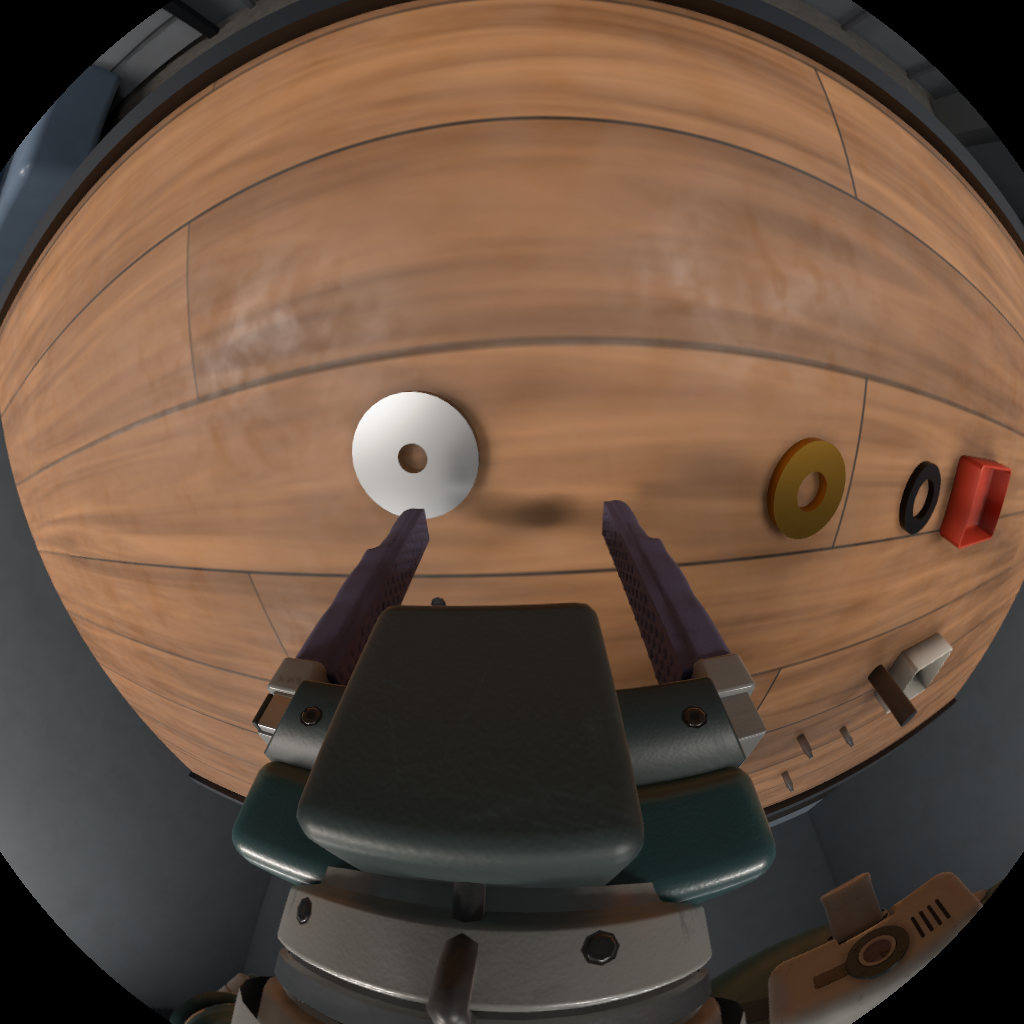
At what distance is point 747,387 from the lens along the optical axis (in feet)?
0.55

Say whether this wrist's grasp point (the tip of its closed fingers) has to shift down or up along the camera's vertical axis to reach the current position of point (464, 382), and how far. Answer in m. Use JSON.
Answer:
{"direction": "up", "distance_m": 0.068}

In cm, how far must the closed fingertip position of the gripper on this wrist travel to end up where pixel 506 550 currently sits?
4.7

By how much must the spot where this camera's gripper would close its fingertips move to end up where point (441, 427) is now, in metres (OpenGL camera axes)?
(-0.035, 0.045, -0.007)

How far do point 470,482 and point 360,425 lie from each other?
0.212 feet

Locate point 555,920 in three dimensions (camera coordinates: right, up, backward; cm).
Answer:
(0.4, -3.9, -1.9)

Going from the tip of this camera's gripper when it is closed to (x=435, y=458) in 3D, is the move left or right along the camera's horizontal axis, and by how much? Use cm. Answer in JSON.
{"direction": "left", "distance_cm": 3.9}

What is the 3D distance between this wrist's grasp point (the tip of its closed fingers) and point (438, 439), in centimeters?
5.5

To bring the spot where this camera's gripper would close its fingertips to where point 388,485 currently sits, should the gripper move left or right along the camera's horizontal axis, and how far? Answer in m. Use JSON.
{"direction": "left", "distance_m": 0.066}

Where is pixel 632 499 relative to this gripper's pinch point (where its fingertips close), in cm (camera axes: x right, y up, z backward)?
(6.5, 1.1, -2.8)

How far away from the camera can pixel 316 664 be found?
7.5 cm

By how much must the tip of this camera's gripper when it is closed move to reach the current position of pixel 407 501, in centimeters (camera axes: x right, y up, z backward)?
(-5.7, 1.0, -2.3)

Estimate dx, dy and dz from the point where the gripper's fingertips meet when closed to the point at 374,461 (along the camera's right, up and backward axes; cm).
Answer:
(-7.3, 3.0, -1.4)

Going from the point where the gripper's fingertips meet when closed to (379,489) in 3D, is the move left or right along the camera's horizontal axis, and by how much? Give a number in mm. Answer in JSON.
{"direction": "left", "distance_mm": 72}

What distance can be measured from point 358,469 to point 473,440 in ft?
0.21

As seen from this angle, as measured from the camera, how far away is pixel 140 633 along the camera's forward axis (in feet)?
0.94

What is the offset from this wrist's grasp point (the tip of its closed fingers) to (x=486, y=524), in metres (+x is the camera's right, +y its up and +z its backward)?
(-0.015, -0.003, -0.037)

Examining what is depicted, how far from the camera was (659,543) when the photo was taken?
0.12 meters

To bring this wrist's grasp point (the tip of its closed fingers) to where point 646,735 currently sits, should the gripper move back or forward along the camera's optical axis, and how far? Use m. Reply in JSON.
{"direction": "back", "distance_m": 0.120}

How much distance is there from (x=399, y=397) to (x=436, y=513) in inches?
2.51
